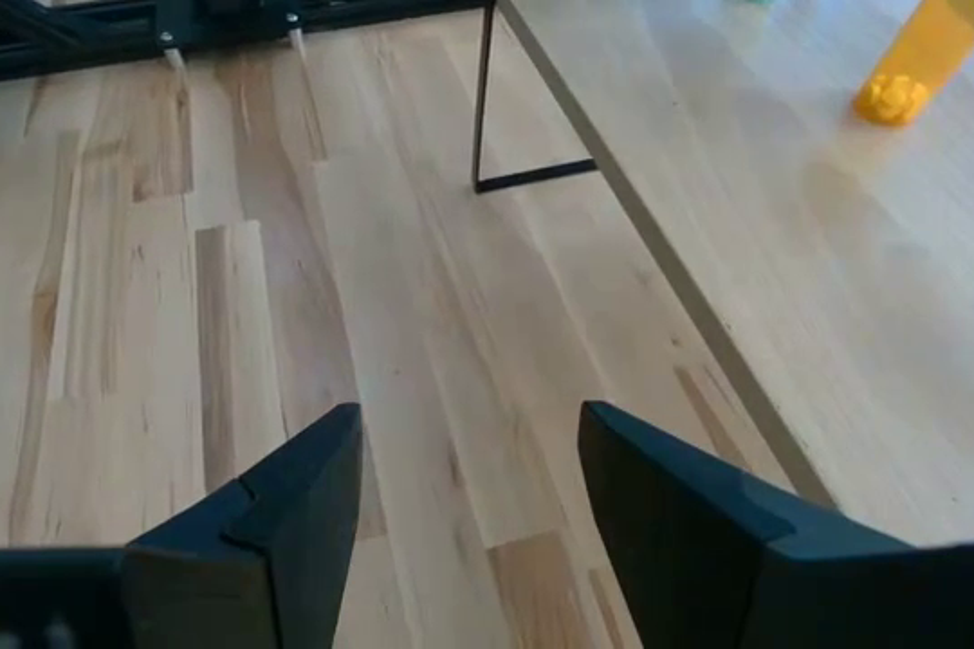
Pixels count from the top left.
### State the distance between the gripper fingertips and the translucent orange bottle. Use a full sentence.
The separation between the fingertips and the translucent orange bottle measures 9.1 inches.

